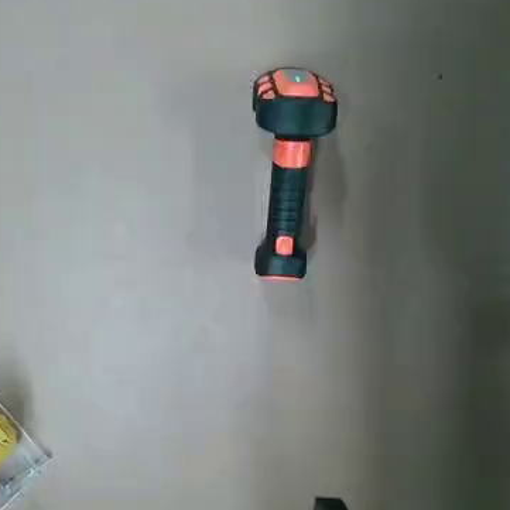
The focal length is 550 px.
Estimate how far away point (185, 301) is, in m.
0.59
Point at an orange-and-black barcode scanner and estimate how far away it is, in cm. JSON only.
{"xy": [293, 101], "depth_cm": 44.7}
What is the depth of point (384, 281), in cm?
57.3
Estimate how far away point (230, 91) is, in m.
0.54
